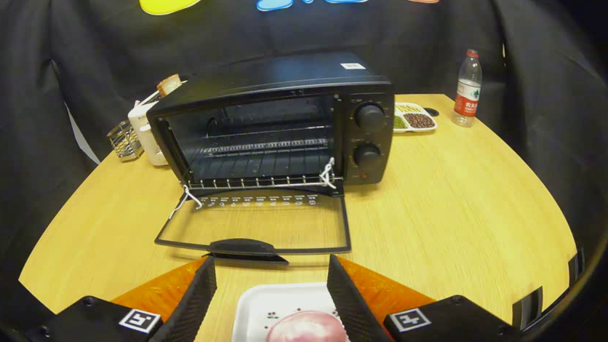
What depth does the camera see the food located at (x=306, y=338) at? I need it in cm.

18.0cm from the camera.

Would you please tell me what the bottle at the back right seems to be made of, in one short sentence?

It seems to be made of clear plastic.

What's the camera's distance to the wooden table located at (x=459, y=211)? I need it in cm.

The wooden table located at (x=459, y=211) sits about 30.5cm away.

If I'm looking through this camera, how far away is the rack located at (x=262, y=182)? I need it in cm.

About 35.5cm from the camera.

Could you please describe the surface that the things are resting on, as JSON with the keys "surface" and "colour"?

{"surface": "table with a wood-like top", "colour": "light yellowish brown"}

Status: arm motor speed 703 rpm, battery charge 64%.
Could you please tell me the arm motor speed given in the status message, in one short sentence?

The arm motor speed is 703 rpm.

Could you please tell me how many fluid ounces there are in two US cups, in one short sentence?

There are 16 US fluid ounces in two US cups.

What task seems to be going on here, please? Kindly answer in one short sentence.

The gripper seems to be getting ready to put a tray of pink food into an appliance.

